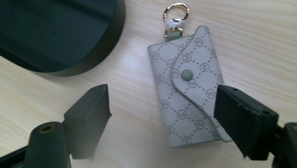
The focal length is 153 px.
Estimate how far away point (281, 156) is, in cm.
6.0
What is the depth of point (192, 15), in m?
0.170
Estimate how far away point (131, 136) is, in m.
0.165
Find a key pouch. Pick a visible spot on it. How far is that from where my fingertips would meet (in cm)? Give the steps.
Where the fingertips would meet: pixel (160, 92), depth ≈ 11.2 cm
Key pouch: pixel (189, 101), depth ≈ 13.9 cm
Forward = object depth - fingertip depth = 13.9 - 11.2 = 2.7 cm
Right of the fingertips ≈ 2.9 cm
Down from the fingertips ≈ 1.0 cm
Total distance = √(forward² + right² + down²) = √(2.7² + 2.9² + 1.0²) = 4.1 cm
